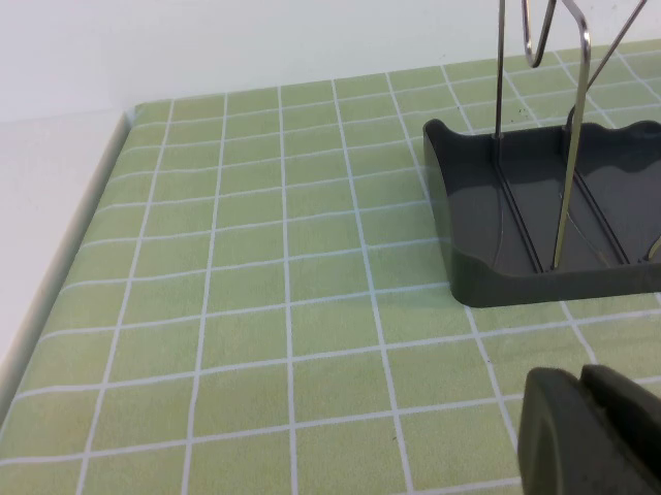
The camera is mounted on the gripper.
Between the spot at [373, 118] and the white table strip at [41, 299], the nearer to the camera turns out to be the white table strip at [41, 299].
The picture puts the spot at [120, 301] at a depth of 14.8 in.
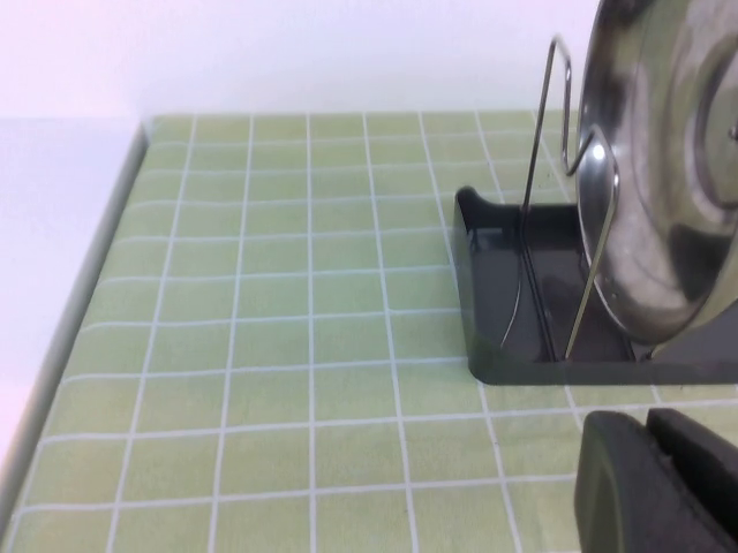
Between the spot at [277, 88] and the spot at [422, 489], the nearer to the camera turns out to be the spot at [422, 489].
The picture puts the lid at [675, 174] at a depth of 15.4 in.
